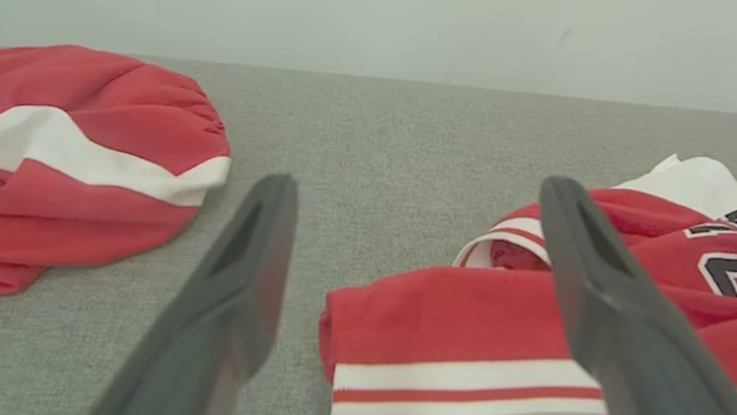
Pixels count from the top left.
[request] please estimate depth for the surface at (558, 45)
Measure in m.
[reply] about 0.629 metres
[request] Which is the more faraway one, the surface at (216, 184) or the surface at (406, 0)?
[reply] the surface at (406, 0)
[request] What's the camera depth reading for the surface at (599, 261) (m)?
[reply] about 0.086 metres
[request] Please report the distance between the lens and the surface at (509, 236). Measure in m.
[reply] about 0.243 metres
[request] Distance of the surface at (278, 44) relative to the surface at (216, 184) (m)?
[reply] about 0.379 metres
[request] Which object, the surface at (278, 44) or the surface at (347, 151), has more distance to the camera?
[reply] the surface at (278, 44)
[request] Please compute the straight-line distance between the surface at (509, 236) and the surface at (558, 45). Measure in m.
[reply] about 0.452 metres
